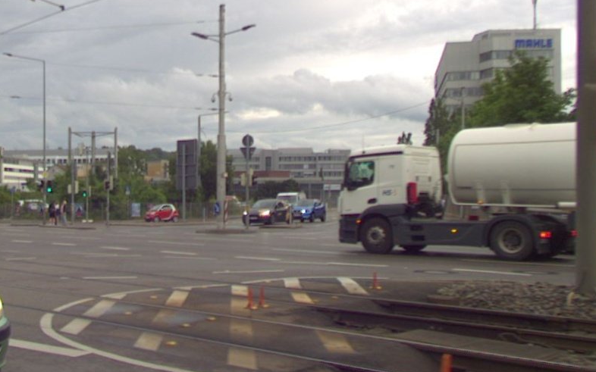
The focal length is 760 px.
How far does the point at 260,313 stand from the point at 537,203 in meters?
12.0

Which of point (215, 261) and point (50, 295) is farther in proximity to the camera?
point (215, 261)

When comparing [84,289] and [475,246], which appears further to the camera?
[475,246]

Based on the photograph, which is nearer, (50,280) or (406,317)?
(406,317)

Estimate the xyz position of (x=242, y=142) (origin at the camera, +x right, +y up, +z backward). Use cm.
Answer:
(-289, 216, -3852)

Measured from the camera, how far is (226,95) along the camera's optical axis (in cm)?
3633

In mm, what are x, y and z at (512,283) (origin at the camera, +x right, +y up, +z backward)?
(3308, -1529, -13191)

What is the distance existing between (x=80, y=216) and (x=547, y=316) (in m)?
58.2

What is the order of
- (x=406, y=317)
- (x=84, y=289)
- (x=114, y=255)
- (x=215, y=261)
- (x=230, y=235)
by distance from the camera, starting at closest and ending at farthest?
(x=406, y=317) → (x=84, y=289) → (x=215, y=261) → (x=114, y=255) → (x=230, y=235)

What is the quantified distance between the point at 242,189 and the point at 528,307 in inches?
1076

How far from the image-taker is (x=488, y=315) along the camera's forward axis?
11.2 m

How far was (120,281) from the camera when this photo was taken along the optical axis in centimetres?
1482

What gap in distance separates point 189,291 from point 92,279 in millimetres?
2974

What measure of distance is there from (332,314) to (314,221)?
4331cm

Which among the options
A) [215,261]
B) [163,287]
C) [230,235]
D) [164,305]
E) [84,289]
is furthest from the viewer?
[230,235]

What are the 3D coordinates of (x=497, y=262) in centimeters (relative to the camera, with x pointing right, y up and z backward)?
(490, -191, -2091)

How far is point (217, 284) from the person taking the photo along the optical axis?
1425 cm

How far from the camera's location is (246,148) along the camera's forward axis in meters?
38.4

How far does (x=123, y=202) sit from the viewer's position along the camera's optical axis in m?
68.0

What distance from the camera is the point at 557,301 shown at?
1171cm

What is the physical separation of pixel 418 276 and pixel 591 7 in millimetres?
6173

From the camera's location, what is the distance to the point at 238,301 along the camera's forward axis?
11727 mm

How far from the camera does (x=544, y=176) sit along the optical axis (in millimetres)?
20166
